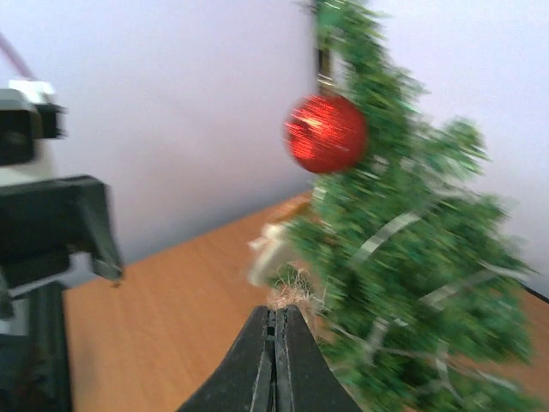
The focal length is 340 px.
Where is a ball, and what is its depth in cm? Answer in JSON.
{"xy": [326, 132], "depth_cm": 18.7}
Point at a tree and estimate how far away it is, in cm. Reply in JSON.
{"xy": [412, 258], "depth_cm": 22.2}
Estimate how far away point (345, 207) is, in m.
0.237
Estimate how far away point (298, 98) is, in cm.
85.1
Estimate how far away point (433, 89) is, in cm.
60.9
